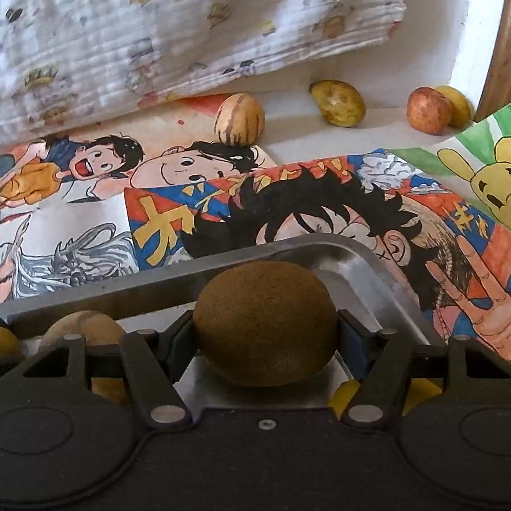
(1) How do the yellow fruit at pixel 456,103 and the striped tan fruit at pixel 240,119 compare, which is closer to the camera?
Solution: the striped tan fruit
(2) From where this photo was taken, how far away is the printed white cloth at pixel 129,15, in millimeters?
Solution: 241mm
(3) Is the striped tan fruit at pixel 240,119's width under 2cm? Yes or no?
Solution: no
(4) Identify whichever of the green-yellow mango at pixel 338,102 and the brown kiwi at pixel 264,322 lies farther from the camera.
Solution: the green-yellow mango
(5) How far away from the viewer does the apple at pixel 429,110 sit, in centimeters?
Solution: 37.3cm
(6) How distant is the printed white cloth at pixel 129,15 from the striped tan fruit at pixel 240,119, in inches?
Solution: 5.9in
